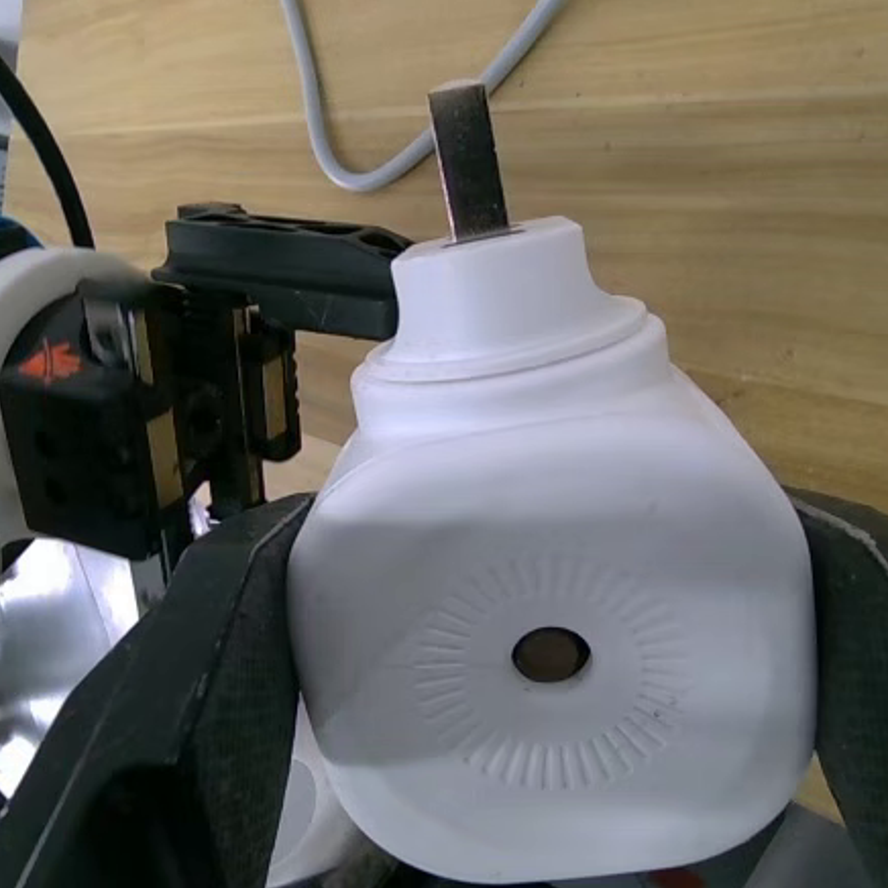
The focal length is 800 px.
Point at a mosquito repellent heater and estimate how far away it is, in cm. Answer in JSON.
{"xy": [552, 634], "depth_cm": 8.5}
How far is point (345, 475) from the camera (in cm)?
8.6
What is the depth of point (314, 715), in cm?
8.7
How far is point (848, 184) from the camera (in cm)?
21.3
